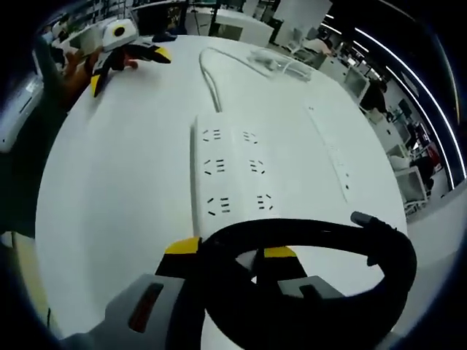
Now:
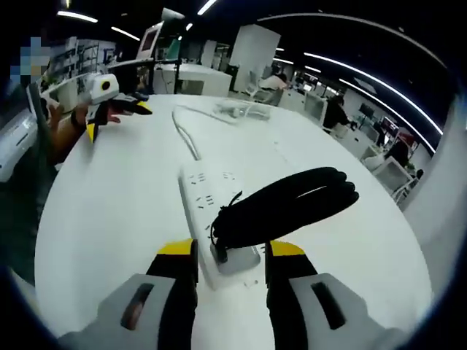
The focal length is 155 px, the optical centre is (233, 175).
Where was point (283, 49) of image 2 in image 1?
[333, 17]
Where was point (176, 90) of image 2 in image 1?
[212, 32]
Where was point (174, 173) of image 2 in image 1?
[188, 122]
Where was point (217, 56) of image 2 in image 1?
[261, 7]
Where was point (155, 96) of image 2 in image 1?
[185, 37]
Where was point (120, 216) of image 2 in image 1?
[120, 169]
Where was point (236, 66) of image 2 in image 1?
[280, 20]
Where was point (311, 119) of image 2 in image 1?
[350, 93]
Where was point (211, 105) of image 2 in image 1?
[247, 52]
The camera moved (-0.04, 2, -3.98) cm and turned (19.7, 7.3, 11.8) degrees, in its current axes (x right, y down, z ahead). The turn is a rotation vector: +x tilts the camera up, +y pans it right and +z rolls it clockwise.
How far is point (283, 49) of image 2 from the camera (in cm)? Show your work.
Match in image 1: (333, 17)
Lens distortion: too large to triangulate
Estimated depth ≈ 386.7 cm
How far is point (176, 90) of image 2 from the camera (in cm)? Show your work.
Match in image 1: (212, 32)
Lens distortion: too large to triangulate
Estimated depth ≈ 167.7 cm
